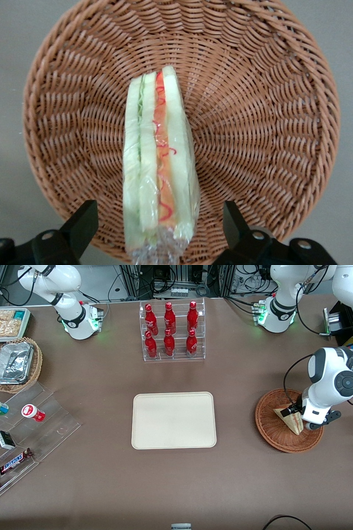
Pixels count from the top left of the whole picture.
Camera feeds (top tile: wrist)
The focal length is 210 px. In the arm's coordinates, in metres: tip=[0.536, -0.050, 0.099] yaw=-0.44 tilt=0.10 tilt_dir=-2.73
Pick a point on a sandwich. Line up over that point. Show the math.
Sandwich: pixel (158, 165)
Spot straight below the gripper: (162, 203)
Error right in the image ~ -0.001 m
Error up in the image ~ 0.032 m
Image right, in the arm's axes = (cos(yaw), sin(yaw)) = (cos(-0.44), sin(-0.44)) = (0.905, -0.426)
Image up, in the arm's axes = (-sin(yaw), cos(yaw)) = (0.426, 0.905)
Move = error right * image right + error up * image up = -0.001 * (0.905, -0.426) + 0.032 * (0.426, 0.905) = (0.013, 0.029) m
Target = tip + move = (0.536, -0.050) + (0.013, 0.029) = (0.549, -0.021) m
Distance to move = sqrt(0.013**2 + 0.029**2) = 0.032 m
Already lined up (within 0.02 m)? 0.032 >= 0.02, so no
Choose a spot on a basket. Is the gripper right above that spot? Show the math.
Basket: pixel (265, 110)
Spot straight below the gripper: (162, 203)
Error right in the image ~ 0.099 m
Error up in the image ~ 0.061 m
Image right, in the arm's axes = (cos(yaw), sin(yaw)) = (cos(-0.44), sin(-0.44)) = (0.905, -0.426)
Image up, in the arm's axes = (-sin(yaw), cos(yaw)) = (0.426, 0.905)
Move = error right * image right + error up * image up = 0.099 * (0.905, -0.426) + 0.061 * (0.426, 0.905) = (0.116, 0.013) m
Target = tip + move = (0.536, -0.050) + (0.116, 0.013) = (0.652, -0.037) m
Distance to move = sqrt(0.116**2 + 0.013**2) = 0.117 m
Lined up (within 0.02 m)? 0.117 >= 0.02, so no
